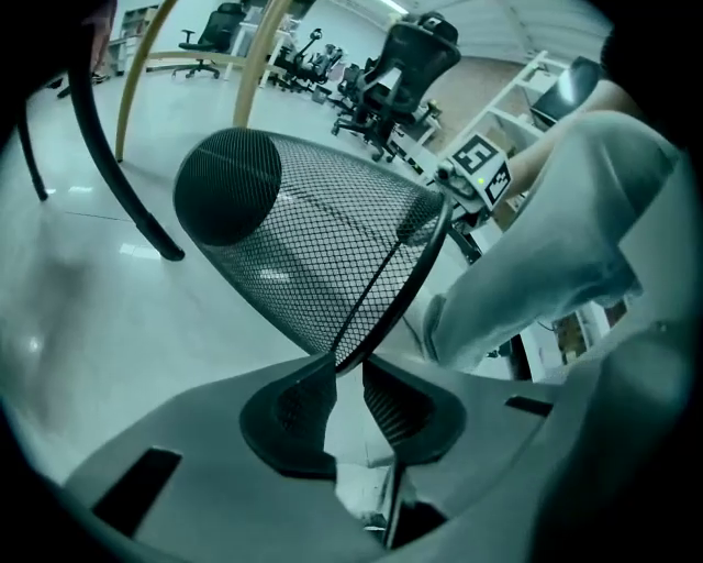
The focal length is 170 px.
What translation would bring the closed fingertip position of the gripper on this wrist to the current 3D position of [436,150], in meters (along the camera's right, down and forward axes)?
(1.313, -1.964, 1.841)

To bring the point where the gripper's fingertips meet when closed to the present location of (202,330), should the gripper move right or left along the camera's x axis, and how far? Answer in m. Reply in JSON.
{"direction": "left", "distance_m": 0.214}

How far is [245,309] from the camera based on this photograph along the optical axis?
0.760 feet

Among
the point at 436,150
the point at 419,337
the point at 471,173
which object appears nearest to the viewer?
the point at 471,173

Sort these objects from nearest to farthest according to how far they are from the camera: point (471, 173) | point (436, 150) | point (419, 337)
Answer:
point (471, 173)
point (419, 337)
point (436, 150)

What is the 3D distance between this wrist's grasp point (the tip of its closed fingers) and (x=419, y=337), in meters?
0.334

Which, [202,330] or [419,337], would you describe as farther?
[419,337]

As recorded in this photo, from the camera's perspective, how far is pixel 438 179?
0.215 m

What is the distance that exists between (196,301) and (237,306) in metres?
0.066

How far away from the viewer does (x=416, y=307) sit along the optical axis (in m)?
0.434

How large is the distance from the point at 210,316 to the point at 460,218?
395mm

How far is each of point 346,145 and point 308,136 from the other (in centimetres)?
32.2

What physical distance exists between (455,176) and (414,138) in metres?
2.963

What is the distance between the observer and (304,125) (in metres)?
0.860

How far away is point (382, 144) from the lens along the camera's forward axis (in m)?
1.177

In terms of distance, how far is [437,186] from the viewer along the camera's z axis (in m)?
0.224

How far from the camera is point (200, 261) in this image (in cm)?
22.4

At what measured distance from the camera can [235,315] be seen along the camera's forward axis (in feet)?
0.721

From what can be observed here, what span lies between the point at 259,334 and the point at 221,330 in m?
0.057

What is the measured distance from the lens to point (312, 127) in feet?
2.982

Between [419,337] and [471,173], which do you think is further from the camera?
[419,337]

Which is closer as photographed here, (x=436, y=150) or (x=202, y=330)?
(x=202, y=330)

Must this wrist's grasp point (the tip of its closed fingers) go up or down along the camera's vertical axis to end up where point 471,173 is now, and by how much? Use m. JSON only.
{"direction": "up", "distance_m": 0.187}

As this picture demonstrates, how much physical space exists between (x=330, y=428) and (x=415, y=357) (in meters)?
0.237

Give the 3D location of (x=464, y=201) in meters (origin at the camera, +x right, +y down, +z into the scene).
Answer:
(0.163, -0.106, 0.194)

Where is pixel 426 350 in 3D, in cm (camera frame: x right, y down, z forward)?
(18.8, 17.6, 35.9)

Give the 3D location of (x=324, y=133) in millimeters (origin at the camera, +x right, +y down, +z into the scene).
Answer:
(-165, -994, 927)
